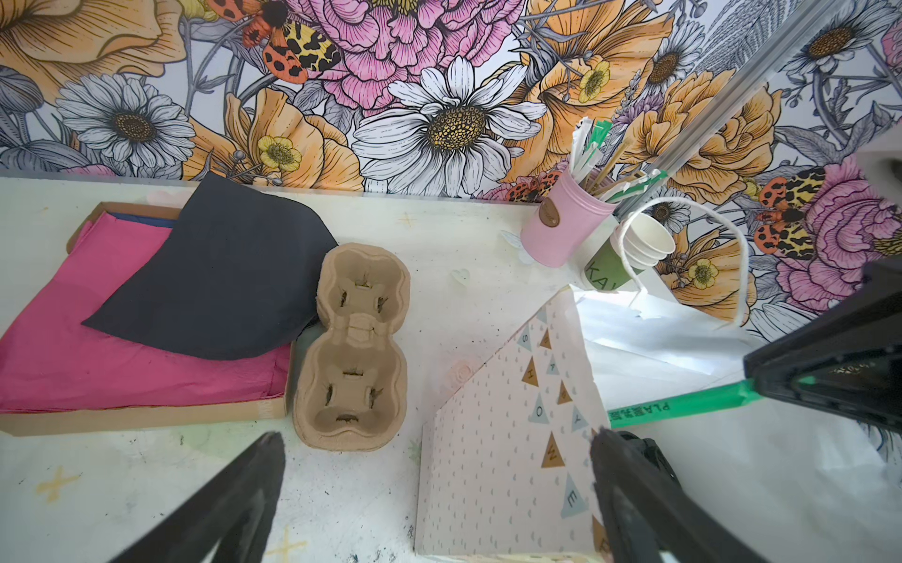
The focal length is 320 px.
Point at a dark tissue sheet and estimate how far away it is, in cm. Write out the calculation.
Location: (221, 298)
Edges: (187, 355), (242, 186)
Size in the image = √((242 − 187)² + (355 − 186)²) = 178 px
Actual size ≈ 19.3 cm
Depth = focal length × actual size / size in the image = 320 × 19.3 / 178 = 34.7 cm
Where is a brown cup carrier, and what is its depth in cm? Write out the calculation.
Location: (349, 413)
Edges: (342, 450), (376, 247)
Size in the image = √((376 − 342)² + (450 − 247)²) = 206 px
Actual size ≈ 21.4 cm
Depth = focal length × actual size / size in the image = 320 × 21.4 / 206 = 33.2 cm
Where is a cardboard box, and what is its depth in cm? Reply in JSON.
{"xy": [133, 417], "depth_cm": 26.4}
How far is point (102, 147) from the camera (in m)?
0.414
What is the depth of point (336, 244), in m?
0.435
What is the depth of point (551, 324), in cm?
17.9
